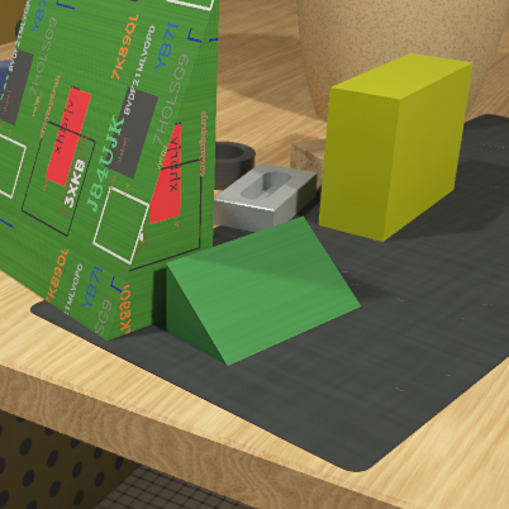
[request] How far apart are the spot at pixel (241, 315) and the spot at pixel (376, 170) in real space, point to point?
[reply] 15.2cm
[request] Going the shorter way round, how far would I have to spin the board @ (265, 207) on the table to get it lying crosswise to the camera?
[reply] 67 deg
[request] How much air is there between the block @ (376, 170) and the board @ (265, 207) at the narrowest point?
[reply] 1.9cm
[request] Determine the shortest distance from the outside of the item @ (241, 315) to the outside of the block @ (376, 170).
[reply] 7.3cm
